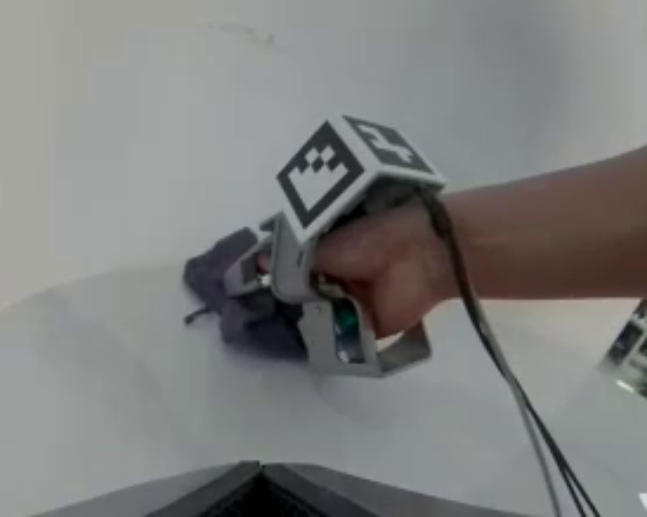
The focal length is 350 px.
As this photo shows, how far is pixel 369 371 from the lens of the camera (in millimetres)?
218

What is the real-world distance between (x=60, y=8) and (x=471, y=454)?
2.318 feet

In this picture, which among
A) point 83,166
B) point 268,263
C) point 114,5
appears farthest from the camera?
point 83,166

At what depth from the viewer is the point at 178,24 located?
0.389 meters

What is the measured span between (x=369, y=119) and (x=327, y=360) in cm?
33.3

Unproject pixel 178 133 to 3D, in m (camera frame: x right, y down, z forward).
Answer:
(-0.186, -0.170, 0.437)

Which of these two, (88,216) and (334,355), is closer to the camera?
(334,355)

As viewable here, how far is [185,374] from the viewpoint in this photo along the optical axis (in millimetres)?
236

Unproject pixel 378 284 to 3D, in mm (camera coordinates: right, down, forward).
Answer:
(34, 16, 221)

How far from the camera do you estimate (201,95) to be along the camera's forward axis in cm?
42.3

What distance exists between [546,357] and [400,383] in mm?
382

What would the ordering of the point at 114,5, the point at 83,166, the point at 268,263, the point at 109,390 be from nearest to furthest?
1. the point at 109,390
2. the point at 268,263
3. the point at 114,5
4. the point at 83,166

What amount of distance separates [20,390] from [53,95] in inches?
17.46

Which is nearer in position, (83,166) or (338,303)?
(338,303)

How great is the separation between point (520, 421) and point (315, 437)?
0.255 meters

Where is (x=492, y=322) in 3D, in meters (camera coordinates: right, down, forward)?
(0.278, 0.099, 0.570)

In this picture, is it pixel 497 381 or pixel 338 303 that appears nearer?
pixel 338 303

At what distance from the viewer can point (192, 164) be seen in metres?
0.453

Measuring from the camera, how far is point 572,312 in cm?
57.8

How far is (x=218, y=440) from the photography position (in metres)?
0.198

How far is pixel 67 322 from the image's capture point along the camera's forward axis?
224 millimetres

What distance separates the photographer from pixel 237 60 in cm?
41.3

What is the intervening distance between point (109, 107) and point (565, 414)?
0.726 metres
